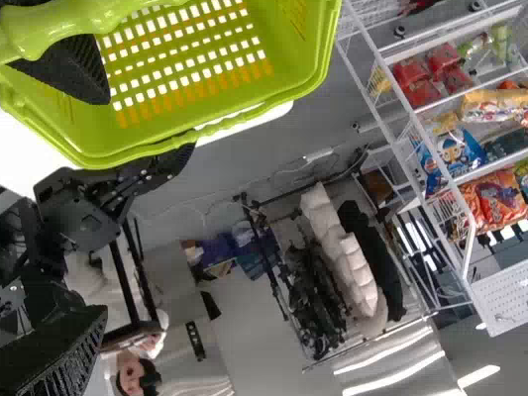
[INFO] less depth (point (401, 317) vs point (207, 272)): Point (401, 317).
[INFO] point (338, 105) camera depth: 2.62 metres.
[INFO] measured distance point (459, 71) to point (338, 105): 1.13 metres.
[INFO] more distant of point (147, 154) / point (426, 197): Point (426, 197).
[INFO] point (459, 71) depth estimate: 1.52 metres.
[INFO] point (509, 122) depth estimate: 1.65 metres.
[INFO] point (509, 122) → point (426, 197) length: 0.56 metres.
